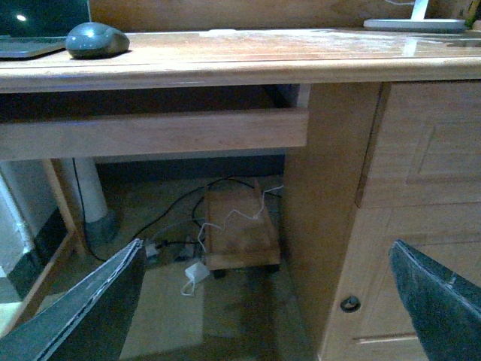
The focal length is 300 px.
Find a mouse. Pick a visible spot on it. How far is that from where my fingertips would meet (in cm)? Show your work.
Where the fingertips would meet: at (264, 251), depth ≈ 10.0 cm
Mouse: at (91, 40), depth ≈ 36.8 cm
Ahead = object depth - fingertip depth = 36.8 - 10.0 = 26.8 cm
Right of the fingertips ≈ -19.3 cm
Down from the fingertips ≈ -20.0 cm
Distance = √(ahead² + right² + down²) = √(26.8² + (-19.3)² + (-20.0)²) = 38.6 cm
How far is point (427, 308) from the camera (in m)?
0.08
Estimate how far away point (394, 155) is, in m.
0.43
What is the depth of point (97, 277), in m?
0.08
